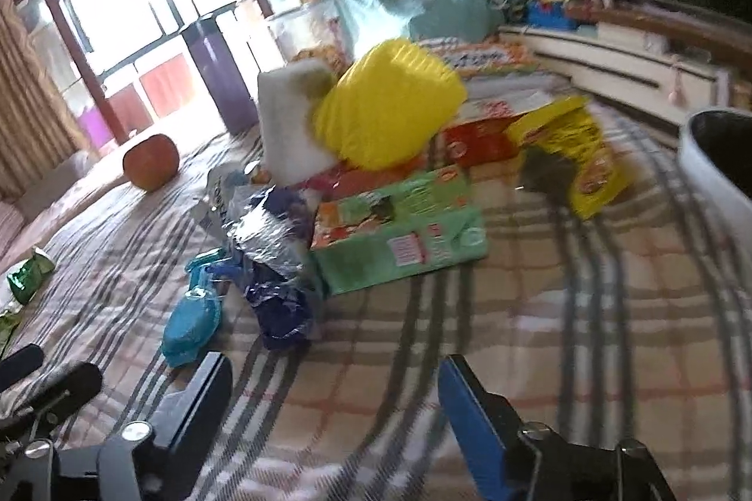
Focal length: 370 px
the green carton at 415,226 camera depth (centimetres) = 17.3
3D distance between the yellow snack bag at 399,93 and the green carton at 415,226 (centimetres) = 7.7
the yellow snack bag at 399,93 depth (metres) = 0.186
